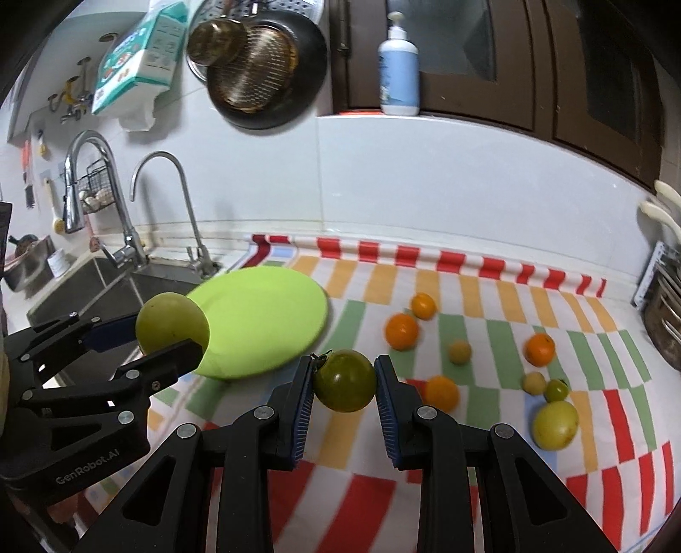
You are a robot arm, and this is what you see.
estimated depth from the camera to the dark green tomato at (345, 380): 10.3 cm.
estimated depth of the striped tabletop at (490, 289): 37.3 cm.
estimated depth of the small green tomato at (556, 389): 19.5 cm.
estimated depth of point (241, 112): 32.2 cm.
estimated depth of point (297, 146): 37.7 cm.
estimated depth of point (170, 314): 12.5 cm.
